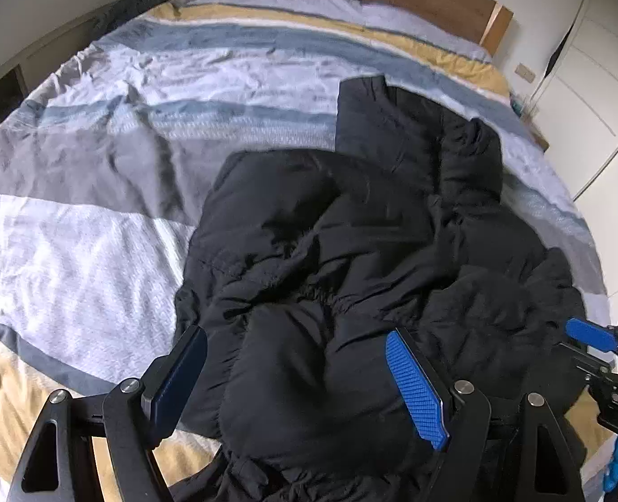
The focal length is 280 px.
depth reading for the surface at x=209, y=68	19.0 inches.
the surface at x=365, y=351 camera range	6.0 inches.
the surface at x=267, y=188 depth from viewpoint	8.0 inches.
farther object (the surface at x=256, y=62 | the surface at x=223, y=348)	The surface at x=256, y=62.
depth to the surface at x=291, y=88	18.8 inches.
